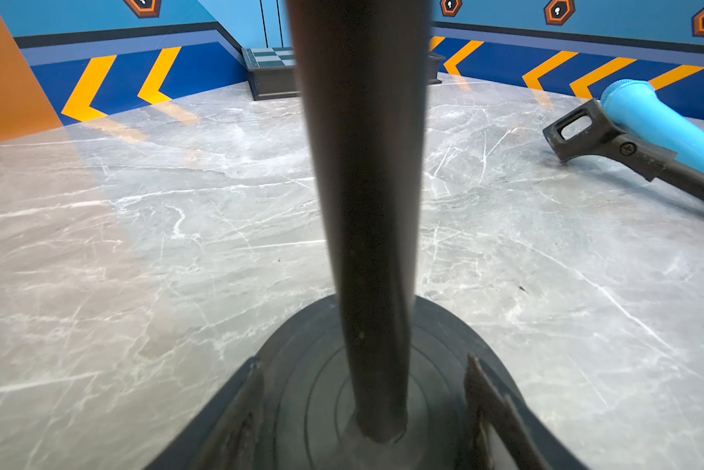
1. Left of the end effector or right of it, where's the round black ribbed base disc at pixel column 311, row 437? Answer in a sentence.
Measured against the claw, the round black ribbed base disc at pixel column 311, row 437 lies left.
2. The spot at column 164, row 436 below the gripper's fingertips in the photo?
Yes.
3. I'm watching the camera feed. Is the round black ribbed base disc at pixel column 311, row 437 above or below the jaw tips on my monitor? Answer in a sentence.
The round black ribbed base disc at pixel column 311, row 437 appears below the jaw tips in the 2D image.
